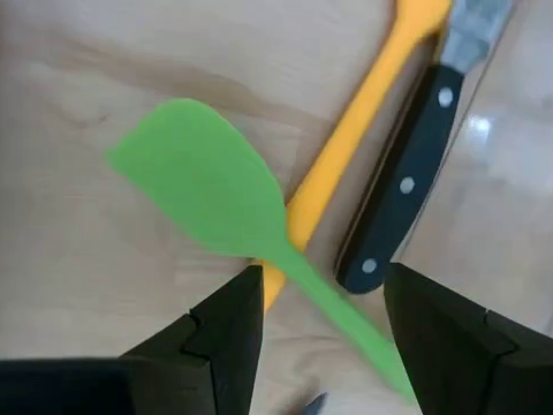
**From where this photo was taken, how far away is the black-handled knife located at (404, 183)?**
5.7 inches

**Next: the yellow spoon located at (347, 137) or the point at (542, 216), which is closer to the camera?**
the yellow spoon located at (347, 137)

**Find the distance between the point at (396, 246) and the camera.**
6.0 inches

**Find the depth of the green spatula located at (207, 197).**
5.0 inches

